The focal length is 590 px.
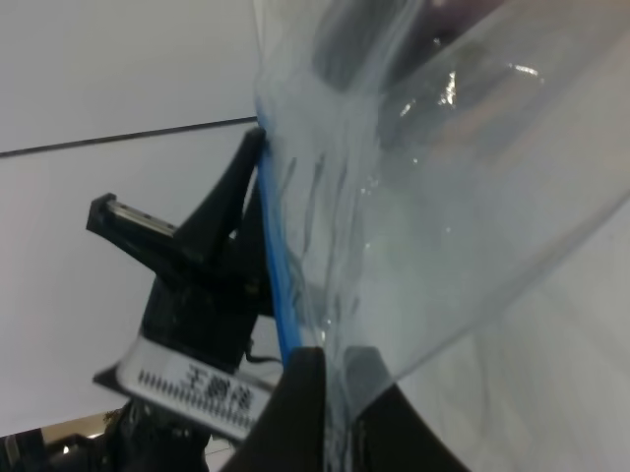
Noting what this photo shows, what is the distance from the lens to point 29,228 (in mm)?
558

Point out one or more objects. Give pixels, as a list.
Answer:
- strip (278, 285)

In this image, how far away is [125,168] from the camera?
0.57m

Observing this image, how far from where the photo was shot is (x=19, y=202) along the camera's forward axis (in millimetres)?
553
